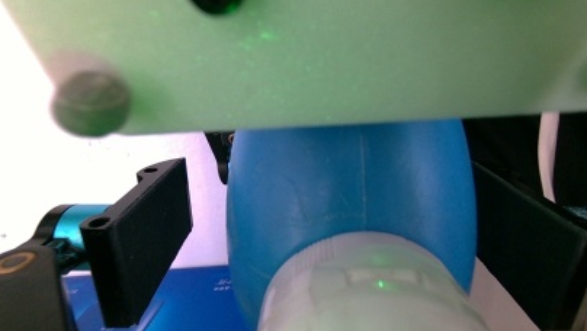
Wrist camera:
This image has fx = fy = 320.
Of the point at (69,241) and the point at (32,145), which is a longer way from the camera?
The point at (32,145).

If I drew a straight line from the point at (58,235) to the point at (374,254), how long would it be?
7.0 cm.

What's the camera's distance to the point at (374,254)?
6.0 cm.

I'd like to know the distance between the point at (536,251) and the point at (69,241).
10.8 cm.

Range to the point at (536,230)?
7.3 cm.

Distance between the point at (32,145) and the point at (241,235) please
31.1 cm.

